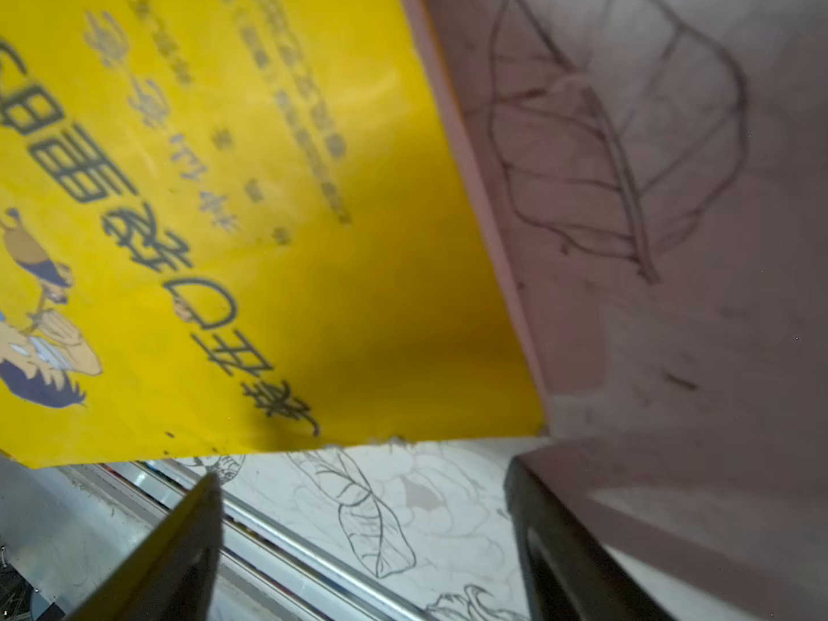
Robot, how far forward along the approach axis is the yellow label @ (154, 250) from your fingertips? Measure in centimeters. 0.8 centimeters in the pointing direction.
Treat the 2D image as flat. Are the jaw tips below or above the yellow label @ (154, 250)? The jaw tips appear below the yellow label @ (154, 250) in the 2D image.
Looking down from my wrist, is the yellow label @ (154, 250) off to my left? Yes.
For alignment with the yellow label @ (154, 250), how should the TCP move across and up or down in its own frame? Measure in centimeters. Go 3.9 centimeters left and 5.8 centimeters up.
